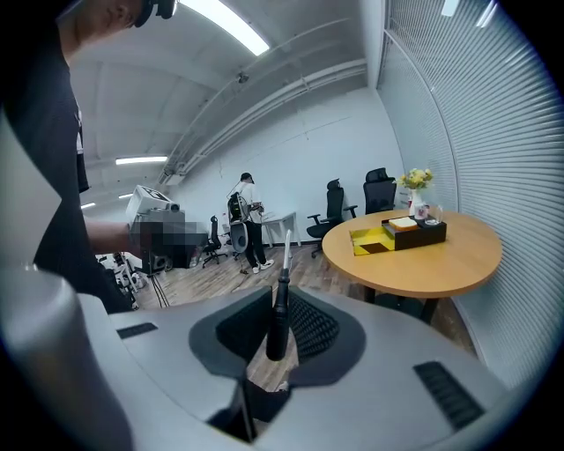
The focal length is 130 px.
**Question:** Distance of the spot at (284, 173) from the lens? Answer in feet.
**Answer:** 8.4 feet or so.

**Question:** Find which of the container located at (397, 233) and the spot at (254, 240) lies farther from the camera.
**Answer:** the spot at (254, 240)

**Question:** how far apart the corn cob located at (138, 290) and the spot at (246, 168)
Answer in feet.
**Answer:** I can't find the corn cob in this picture.

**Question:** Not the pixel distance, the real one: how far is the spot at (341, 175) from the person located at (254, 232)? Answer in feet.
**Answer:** Around 5.7 feet.

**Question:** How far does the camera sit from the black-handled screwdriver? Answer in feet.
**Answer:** Approximately 0.3 feet.

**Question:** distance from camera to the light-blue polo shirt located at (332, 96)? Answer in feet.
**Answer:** I don't see any light-blue polo shirt in this image.

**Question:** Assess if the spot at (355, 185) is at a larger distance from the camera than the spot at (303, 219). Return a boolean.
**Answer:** false

